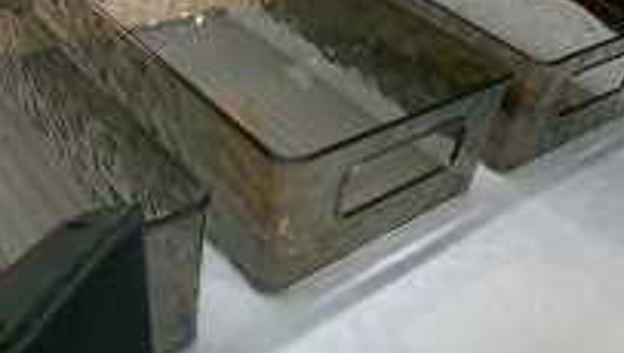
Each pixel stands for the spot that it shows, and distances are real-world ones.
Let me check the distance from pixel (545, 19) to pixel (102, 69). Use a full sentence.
Measured in 3D, the distance from pixel (545, 19) to pixel (102, 69) is 0.332 m.

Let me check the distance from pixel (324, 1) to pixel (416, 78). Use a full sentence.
Measured in 3D, the distance from pixel (324, 1) to pixel (416, 78) is 0.088 m.

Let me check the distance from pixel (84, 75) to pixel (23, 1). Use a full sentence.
Measured in 3D, the distance from pixel (84, 75) to pixel (23, 1) is 0.066 m.

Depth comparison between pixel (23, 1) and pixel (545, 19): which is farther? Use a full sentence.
Comparing pixel (545, 19) and pixel (23, 1), the more distant object is pixel (545, 19).

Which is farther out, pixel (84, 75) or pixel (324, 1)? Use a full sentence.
Of pixel (84, 75) and pixel (324, 1), the one farther from the camera is pixel (324, 1).

